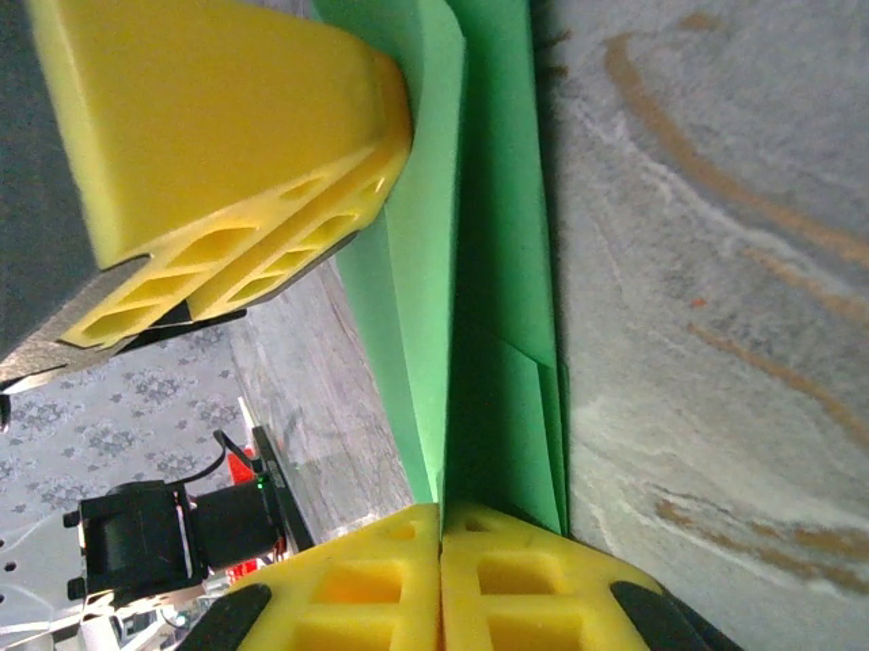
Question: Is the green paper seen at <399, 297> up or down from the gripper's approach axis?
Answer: up

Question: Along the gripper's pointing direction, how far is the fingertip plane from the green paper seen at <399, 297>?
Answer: 2.3 cm

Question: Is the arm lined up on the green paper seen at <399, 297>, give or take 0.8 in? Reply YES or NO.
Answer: NO

